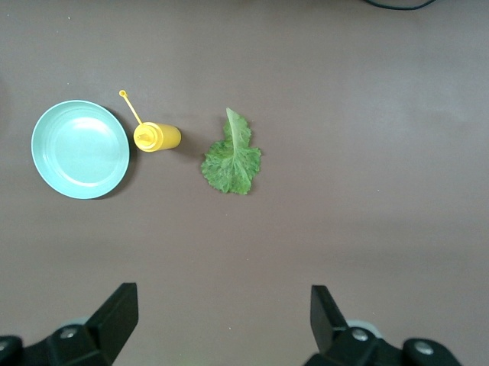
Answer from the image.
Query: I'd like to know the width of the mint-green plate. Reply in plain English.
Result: 7.8 in
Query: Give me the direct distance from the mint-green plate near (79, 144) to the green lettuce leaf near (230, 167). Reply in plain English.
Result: I get 12.5 in.
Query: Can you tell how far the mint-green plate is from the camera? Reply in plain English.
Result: 23.9 in, roughly.
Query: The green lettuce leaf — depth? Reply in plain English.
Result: I'd estimate 23.7 in.
